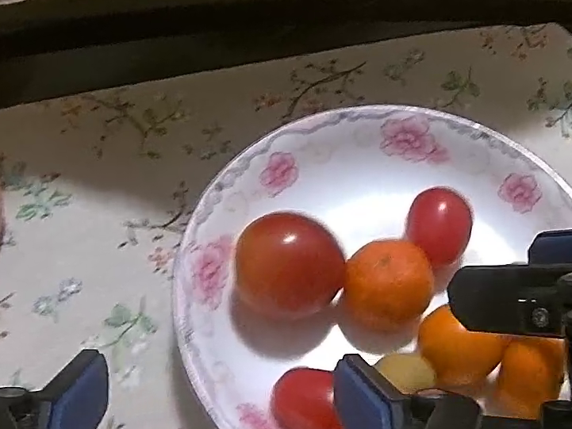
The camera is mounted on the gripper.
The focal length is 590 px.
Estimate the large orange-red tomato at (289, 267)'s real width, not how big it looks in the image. 4.1 centimetres
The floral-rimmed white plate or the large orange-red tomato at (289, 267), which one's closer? the large orange-red tomato
